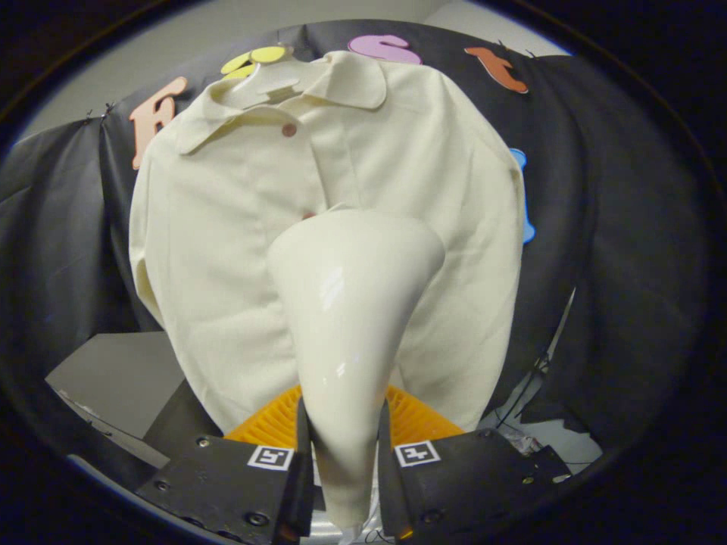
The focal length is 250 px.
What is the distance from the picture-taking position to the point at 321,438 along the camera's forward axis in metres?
0.089

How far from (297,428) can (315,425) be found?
0.014 meters

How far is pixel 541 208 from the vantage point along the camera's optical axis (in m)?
0.464

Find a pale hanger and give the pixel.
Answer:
(268, 79)

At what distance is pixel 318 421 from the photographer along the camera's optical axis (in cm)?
9.2

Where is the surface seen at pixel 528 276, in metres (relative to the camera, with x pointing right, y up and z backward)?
(0.395, -0.007, -0.501)

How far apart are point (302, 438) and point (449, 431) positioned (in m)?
0.059

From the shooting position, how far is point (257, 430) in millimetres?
76

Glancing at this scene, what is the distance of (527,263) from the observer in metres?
0.496

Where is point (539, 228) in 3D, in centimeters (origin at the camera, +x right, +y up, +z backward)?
(42.4, 12.6, -47.8)

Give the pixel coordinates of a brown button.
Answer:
(288, 130)

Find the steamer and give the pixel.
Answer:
[347,303]

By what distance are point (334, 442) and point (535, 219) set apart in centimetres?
62.2

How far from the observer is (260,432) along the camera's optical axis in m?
0.074

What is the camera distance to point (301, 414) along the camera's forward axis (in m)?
0.092

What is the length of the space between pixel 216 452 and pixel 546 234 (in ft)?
2.224

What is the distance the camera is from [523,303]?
1.680ft

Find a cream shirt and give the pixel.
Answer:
(219, 250)
